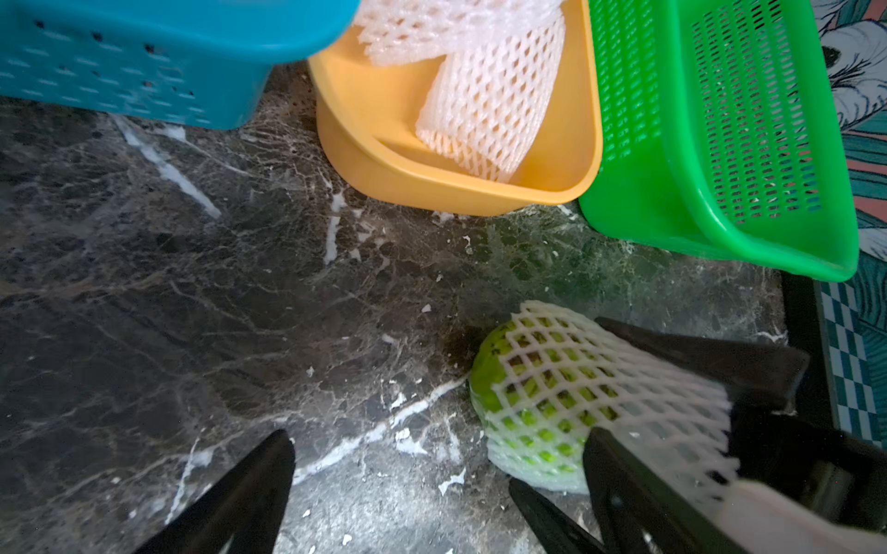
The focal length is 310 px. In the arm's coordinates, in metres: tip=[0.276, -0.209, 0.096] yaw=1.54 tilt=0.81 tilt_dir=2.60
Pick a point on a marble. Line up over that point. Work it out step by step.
Marble: at (210, 316)
Where the gripper would land: (366, 401)
Error right in the picture ≈ -0.074 m
Error up in the picture ≈ 0.041 m
Picture right, in the arm's axes = (cos(yaw), sin(yaw)) = (cos(1.54), sin(1.54)) = (0.031, 1.000)
Picture up, in the arm's axes = (-sin(yaw), cos(yaw)) = (-1.000, 0.031)
Move = error right × picture right + error up × picture up = -0.074 × (0.031, 1.000) + 0.041 × (-1.000, 0.031) = (-0.043, -0.073) m
New position = tip + move = (0.276, -0.209) + (-0.043, -0.073) = (0.233, -0.282) m
Length of the move = √((-0.043)² + (-0.073)²) = 0.085 m
Already lined up (within 0.02 m)? 0.085 ≥ 0.02, so no
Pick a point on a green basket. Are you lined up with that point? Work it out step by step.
Green basket: at (722, 179)
Where the gripper would land: (366, 401)
Error right in the picture ≈ 0.373 m
Error up in the picture ≈ 0.189 m
Picture right, in the arm's axes = (cos(yaw), sin(yaw)) = (cos(1.54), sin(1.54)) = (0.031, 1.000)
Picture up, in the arm's axes = (-sin(yaw), cos(yaw)) = (-1.000, 0.031)
Move = error right × picture right + error up × picture up = 0.373 × (0.031, 1.000) + 0.189 × (-1.000, 0.031) = (-0.177, 0.379) m
New position = tip + move = (0.276, -0.209) + (-0.177, 0.379) = (0.099, 0.170) m
Length of the move = √((-0.177)² + 0.379²) = 0.418 m
Lined up (within 0.02 m)? 0.418 ≥ 0.02, so no
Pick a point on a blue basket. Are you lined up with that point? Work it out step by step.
Blue basket: at (167, 60)
Where the gripper would land: (366, 401)
Error right in the picture ≈ -0.082 m
Error up in the picture ≈ 0.107 m
Picture right, in the arm's axes = (cos(yaw), sin(yaw)) = (cos(1.54), sin(1.54)) = (0.031, 1.000)
Picture up, in the arm's axes = (-sin(yaw), cos(yaw)) = (-1.000, 0.031)
Move = error right × picture right + error up × picture up = -0.082 × (0.031, 1.000) + 0.107 × (-1.000, 0.031) = (-0.110, -0.079) m
New position = tip + move = (0.276, -0.209) + (-0.110, -0.079) = (0.166, -0.288) m
Length of the move = √((-0.110)² + (-0.079)²) = 0.135 m
Lined up (within 0.02 m)? 0.135 ≥ 0.02, so no
